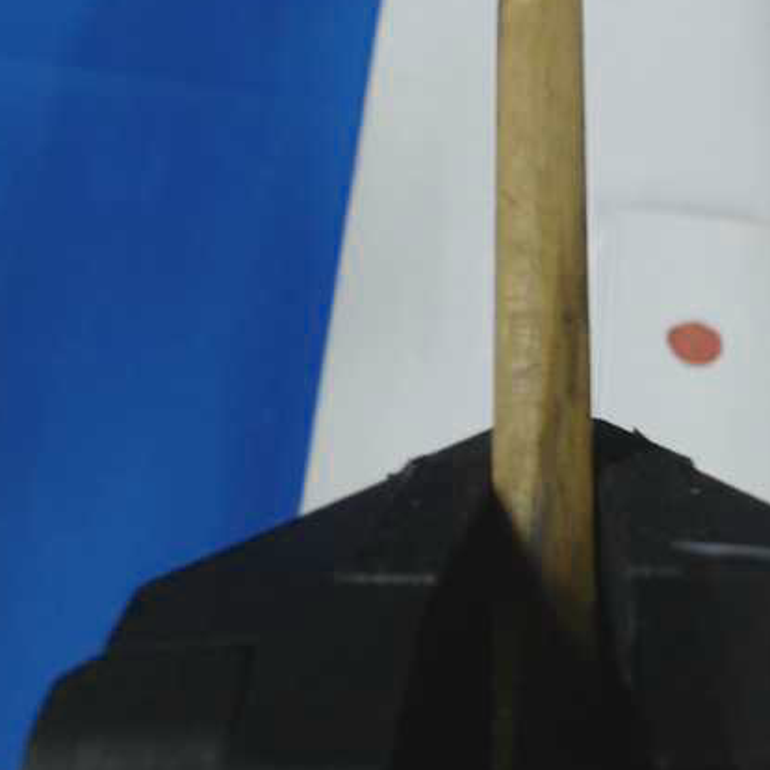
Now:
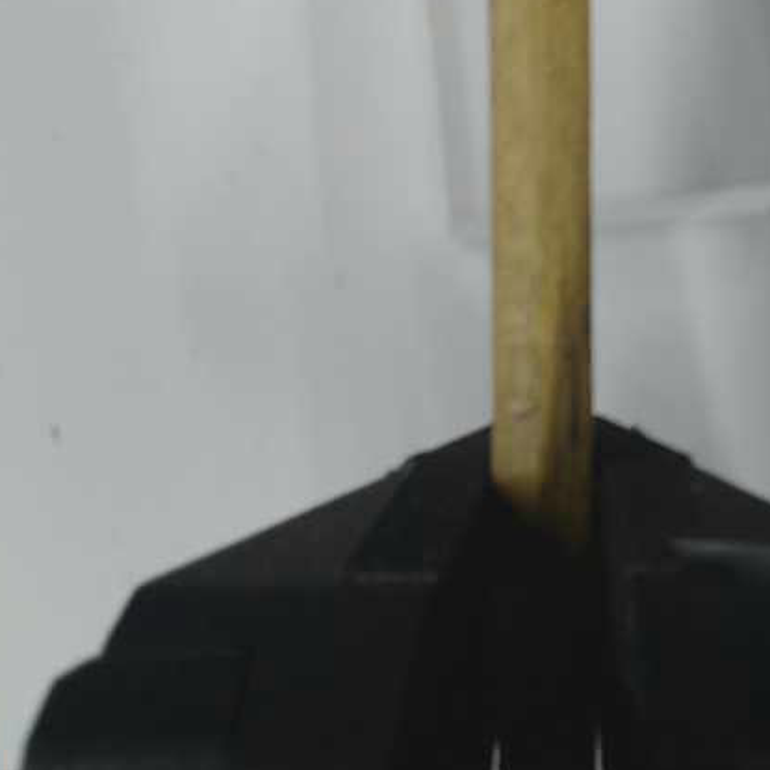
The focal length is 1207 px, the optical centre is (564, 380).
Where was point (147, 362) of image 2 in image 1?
out of view
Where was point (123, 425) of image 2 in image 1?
out of view
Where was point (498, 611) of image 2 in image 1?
on the gripper
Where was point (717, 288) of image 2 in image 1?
out of view
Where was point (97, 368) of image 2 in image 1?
out of view
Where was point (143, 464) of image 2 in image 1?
out of view
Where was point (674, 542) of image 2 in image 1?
on the gripper
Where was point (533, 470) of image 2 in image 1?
moved
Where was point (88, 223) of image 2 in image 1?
out of view
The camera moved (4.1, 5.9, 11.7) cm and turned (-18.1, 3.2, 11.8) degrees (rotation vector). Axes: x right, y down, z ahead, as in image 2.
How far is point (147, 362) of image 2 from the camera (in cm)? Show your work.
Same point in image 1: out of view, so can't triangulate
Depth ≈ 21.5 cm
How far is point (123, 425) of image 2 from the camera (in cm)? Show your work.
Same point in image 1: out of view, so can't triangulate
Depth ≈ 21.4 cm
